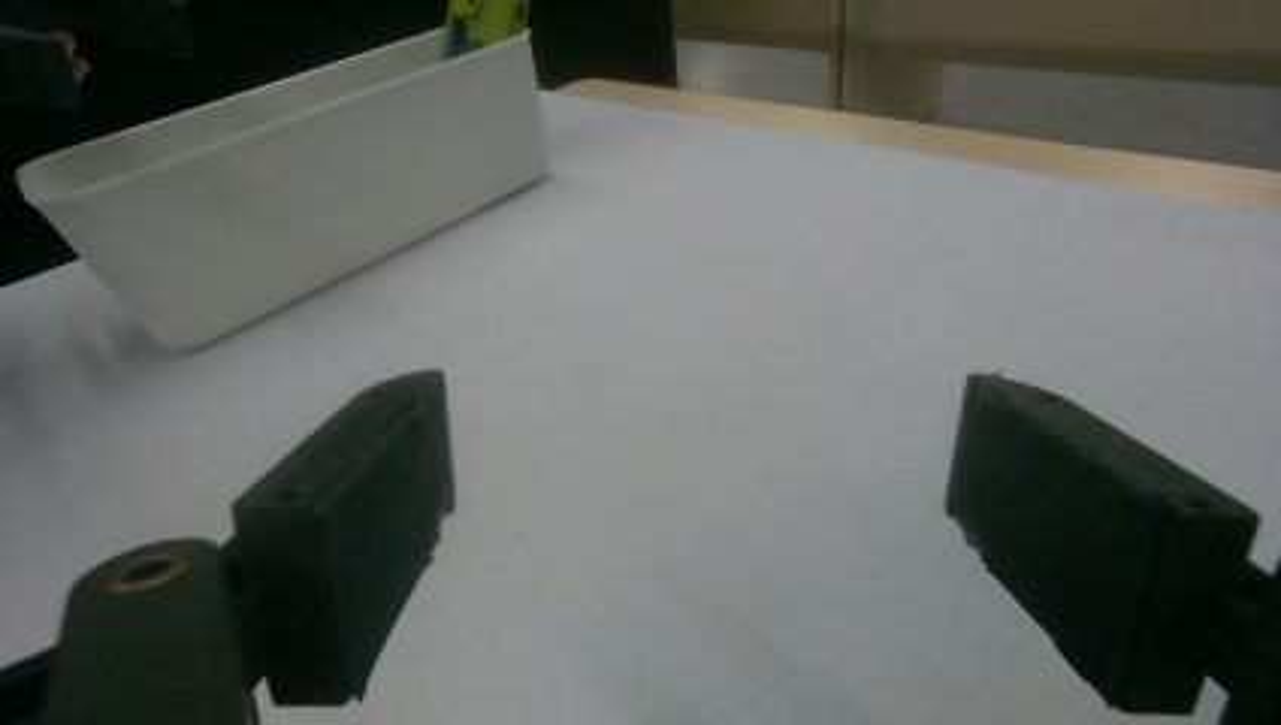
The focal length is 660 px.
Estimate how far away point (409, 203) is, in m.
0.397
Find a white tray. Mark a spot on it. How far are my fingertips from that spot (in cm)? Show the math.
Where the fingertips would meet: pixel (691, 400), depth ~ 11.2 cm
White tray: pixel (219, 206), depth ~ 33.1 cm
Forward = object depth - fingertip depth = 33.1 - 11.2 = 21.9 cm
Right of the fingertips ~ -22.2 cm
Down from the fingertips ~ -8.5 cm
Total distance = sqrt(forward**2 + right**2 + down**2) = sqrt(21.9**2 + (-22.2)**2 + (-8.5)**2) = 32.3 cm
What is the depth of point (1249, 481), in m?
0.200
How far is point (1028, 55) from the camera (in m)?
1.472
